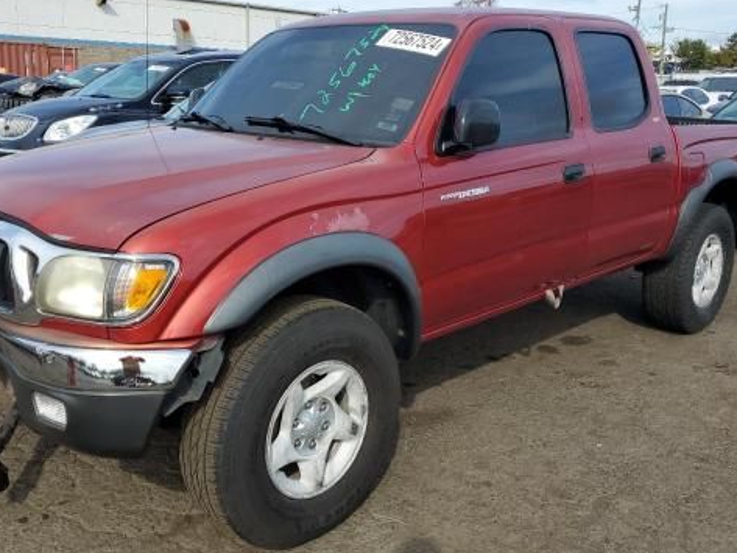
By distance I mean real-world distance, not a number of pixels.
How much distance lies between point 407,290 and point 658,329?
2926mm

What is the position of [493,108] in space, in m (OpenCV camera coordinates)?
(0.48, -0.65, 3.24)

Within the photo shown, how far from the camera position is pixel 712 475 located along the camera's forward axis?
3.51 meters

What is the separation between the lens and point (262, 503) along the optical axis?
106 inches

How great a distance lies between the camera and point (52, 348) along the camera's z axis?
2.47 meters

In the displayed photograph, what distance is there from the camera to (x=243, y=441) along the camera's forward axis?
2.57 meters

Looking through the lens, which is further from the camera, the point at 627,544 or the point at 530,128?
the point at 530,128

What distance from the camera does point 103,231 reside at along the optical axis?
2445 mm

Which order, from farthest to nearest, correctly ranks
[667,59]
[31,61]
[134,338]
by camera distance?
[667,59] > [31,61] > [134,338]

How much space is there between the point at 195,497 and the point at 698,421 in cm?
257

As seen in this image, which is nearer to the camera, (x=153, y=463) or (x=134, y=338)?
(x=134, y=338)

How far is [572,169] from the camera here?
155 inches

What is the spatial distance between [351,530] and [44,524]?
3.63 feet

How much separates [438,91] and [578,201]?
1056mm

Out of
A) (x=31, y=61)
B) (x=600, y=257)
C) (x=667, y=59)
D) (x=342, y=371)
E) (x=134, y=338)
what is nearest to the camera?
(x=134, y=338)

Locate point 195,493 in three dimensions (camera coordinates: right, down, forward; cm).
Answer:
(-55, 69, 263)

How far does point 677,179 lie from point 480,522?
260 cm

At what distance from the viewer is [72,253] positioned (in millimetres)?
2456

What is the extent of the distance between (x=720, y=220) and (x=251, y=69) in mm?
3079

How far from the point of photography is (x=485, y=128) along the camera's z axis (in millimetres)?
3206

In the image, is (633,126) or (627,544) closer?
(627,544)

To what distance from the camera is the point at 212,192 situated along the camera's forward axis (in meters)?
2.67

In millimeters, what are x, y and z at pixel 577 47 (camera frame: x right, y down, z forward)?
(1033, -1134, 4189)
